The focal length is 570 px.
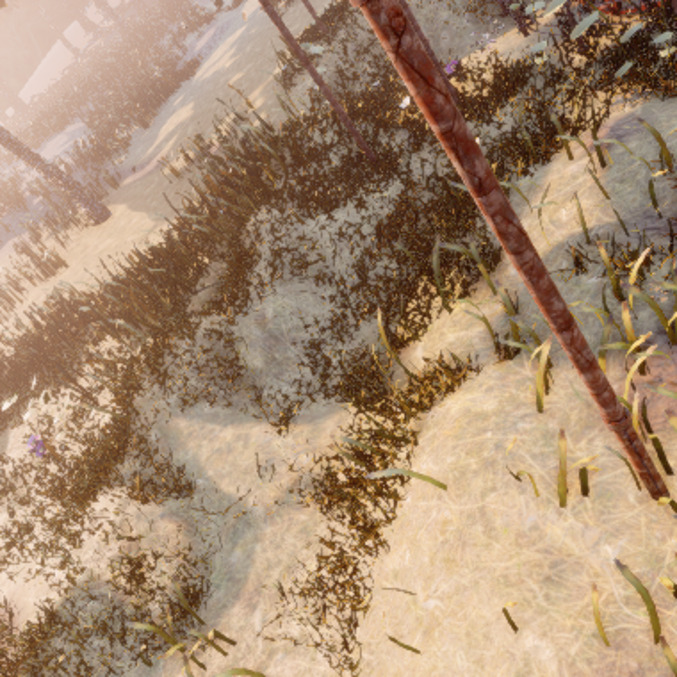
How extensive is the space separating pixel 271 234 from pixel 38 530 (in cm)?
806

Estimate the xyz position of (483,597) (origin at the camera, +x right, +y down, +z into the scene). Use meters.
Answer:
(1.49, 2.74, 6.03)

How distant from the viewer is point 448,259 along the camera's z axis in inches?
431

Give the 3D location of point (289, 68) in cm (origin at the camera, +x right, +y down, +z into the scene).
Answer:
(-188, -937, 2085)

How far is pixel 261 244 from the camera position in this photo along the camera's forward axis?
1255cm

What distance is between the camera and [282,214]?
42.4 ft

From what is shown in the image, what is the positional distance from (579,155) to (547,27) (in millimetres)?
5311

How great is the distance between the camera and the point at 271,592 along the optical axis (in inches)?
320

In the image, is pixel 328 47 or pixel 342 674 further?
pixel 328 47

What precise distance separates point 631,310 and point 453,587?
4.18 metres

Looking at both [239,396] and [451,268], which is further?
[239,396]

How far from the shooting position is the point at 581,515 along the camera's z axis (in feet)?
20.4

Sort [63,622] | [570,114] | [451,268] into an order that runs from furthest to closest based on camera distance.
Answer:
[570,114] > [451,268] > [63,622]

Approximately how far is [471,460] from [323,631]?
302cm

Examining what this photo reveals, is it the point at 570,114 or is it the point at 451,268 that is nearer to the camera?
the point at 451,268

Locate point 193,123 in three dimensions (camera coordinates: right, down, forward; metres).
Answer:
(-6.46, -9.25, 25.04)

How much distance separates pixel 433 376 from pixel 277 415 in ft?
10.9

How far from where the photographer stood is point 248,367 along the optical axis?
444 inches

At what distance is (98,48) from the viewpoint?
72.1 metres

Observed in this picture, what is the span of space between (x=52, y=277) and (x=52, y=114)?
103 ft

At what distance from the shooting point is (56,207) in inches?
1038

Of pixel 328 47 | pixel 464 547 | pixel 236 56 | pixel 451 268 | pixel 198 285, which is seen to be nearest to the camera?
pixel 464 547

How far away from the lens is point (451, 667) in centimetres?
580
